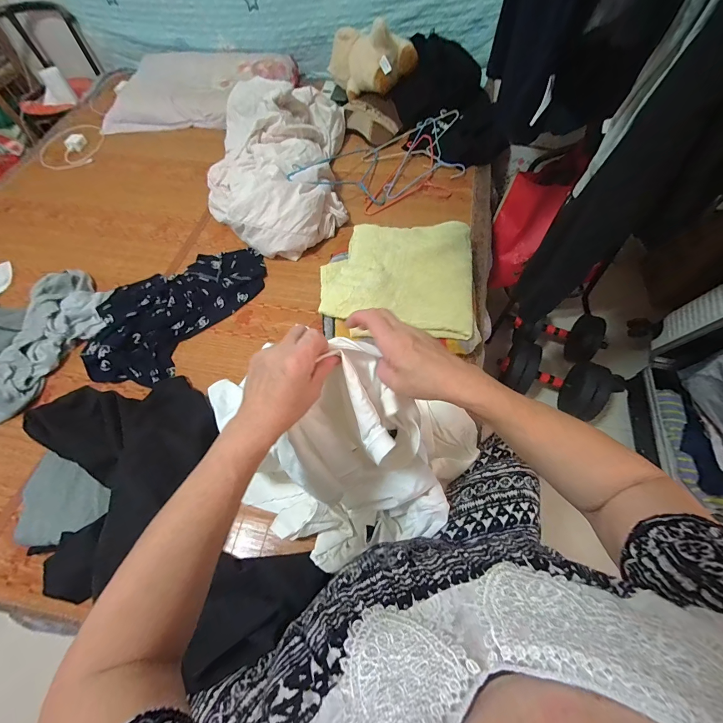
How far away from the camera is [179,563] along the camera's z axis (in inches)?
10.17

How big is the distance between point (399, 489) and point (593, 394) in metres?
0.882

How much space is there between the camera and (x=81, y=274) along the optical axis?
3.000ft

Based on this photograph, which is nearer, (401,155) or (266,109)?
(266,109)

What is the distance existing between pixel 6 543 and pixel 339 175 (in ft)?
4.163

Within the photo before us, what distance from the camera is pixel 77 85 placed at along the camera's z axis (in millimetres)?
1472

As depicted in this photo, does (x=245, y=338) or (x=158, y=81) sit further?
(x=158, y=81)

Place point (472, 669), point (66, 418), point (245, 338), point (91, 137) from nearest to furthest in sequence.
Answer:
point (472, 669)
point (66, 418)
point (245, 338)
point (91, 137)

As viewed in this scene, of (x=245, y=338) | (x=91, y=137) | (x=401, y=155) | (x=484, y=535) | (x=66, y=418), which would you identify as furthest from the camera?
(x=91, y=137)

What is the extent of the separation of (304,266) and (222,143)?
2.301 feet

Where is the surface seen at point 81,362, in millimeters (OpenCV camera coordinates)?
(-703, 3, 821)

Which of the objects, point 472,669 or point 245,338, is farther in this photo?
point 245,338

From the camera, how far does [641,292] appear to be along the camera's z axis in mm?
1226

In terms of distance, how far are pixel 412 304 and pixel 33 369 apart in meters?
0.921

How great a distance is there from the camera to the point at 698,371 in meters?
0.959

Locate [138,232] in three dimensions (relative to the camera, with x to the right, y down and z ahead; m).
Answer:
(-0.704, -0.409, 1.036)

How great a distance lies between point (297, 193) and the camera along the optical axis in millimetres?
867

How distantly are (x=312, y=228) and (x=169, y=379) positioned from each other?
543 mm

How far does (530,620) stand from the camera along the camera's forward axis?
0.660ft

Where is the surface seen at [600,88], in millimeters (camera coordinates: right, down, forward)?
(403, -459, 551)

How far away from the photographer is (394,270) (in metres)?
0.782

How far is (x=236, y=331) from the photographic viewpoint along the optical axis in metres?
0.843

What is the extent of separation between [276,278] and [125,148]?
93.4 cm
